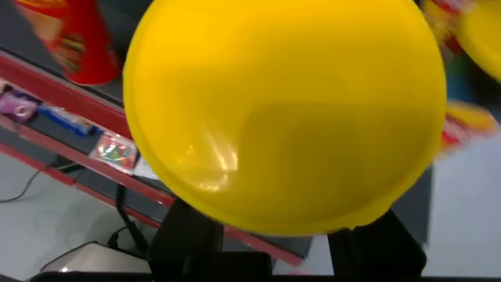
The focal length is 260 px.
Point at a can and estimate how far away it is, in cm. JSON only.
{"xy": [66, 23], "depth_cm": 22.7}
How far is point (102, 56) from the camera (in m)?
0.279
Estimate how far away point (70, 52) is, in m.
0.252
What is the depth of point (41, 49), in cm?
32.9
